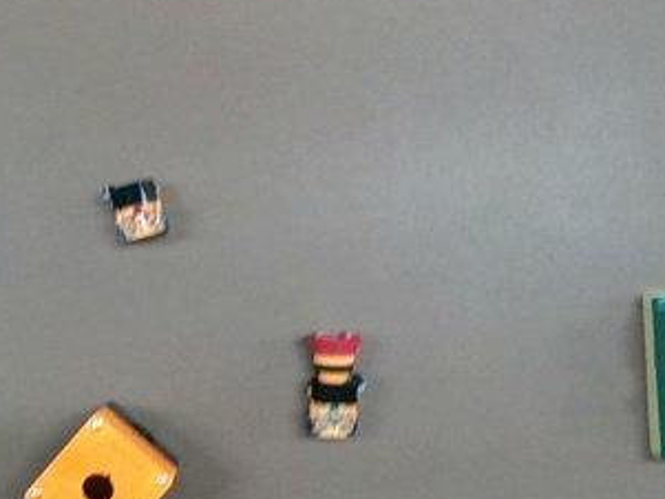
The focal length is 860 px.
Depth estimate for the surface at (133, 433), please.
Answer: 600 mm
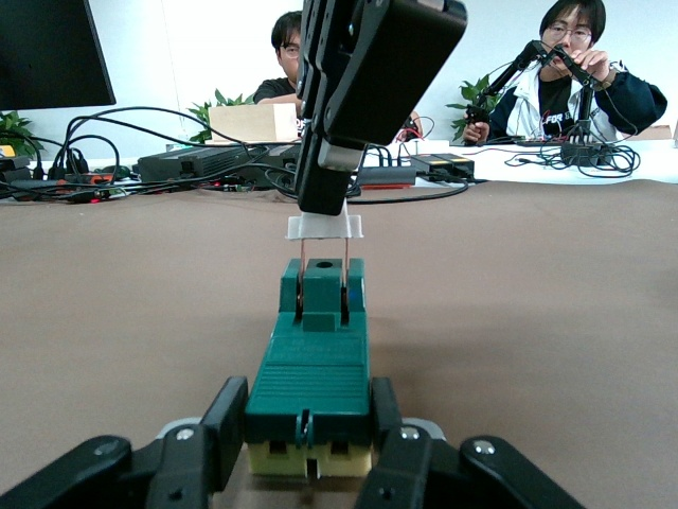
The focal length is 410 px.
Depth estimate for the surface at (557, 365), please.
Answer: 205 mm
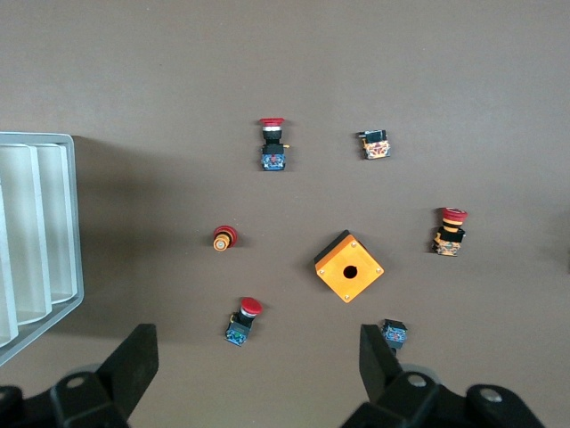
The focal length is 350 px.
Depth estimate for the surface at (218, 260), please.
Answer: 589 mm
